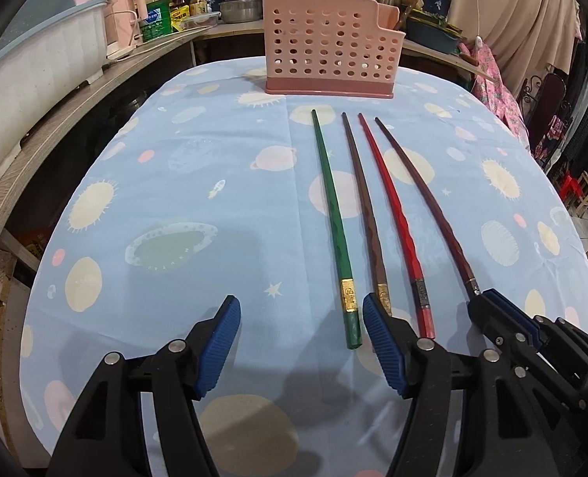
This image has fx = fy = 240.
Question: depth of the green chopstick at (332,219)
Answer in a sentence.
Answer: Along the camera's viewing axis, the green chopstick at (332,219) is 16 cm out.

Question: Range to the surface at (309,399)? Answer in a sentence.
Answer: From where the picture was taken, the surface at (309,399) is about 10 cm away.

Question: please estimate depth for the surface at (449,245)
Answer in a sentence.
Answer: The image puts the surface at (449,245) at a depth of 15 cm.

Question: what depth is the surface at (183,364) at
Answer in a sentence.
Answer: The distance from the camera to the surface at (183,364) is 7 cm.

